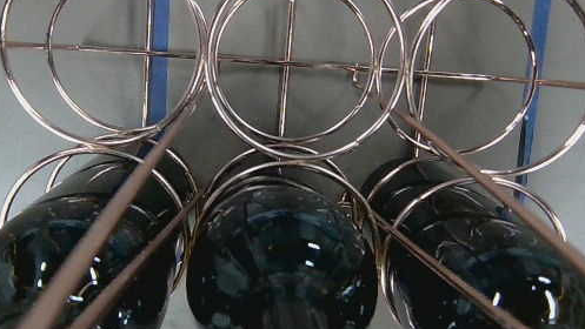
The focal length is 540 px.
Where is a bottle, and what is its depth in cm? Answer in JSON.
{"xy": [281, 270], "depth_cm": 17.8}
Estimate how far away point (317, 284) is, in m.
0.18
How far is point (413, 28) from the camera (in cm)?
33.5
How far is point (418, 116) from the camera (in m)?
0.34
